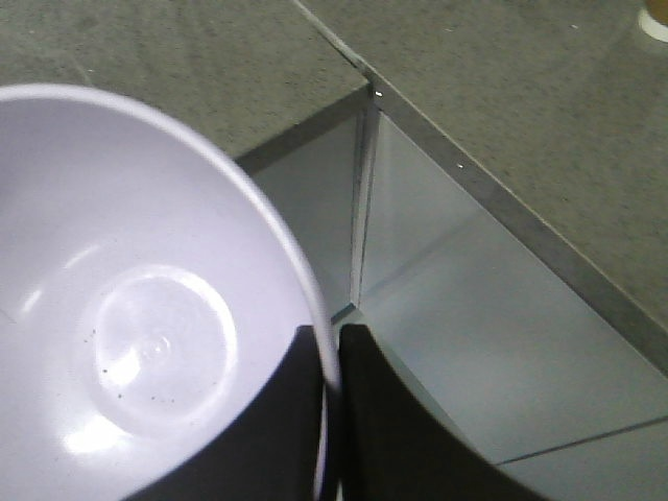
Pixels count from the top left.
distance from camera to the spot at (73, 444) in centimetres?

The spot at (73, 444) sits about 15.6 cm away.

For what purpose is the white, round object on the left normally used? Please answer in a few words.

Holding or serving food

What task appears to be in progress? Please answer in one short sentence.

A white bowl appears to be being moved near a speckled countertop.

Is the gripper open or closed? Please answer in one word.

Closed

The spot at (436, 158) is how far from the spot at (644, 447) in centimetres?

Straight line: 35.2 cm.

How much is the distance from the bowl at (136, 313) to the spot at (453, 474) in centimetres?

roughly 12.6 cm

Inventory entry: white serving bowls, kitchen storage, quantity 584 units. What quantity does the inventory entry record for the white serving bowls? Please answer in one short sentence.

The inventory entry records a quantity of 584 units.

how far away is the spot at (181, 352) from the camera in this shot
Measure in centimetres.

The spot at (181, 352) sits about 16.1 cm away.

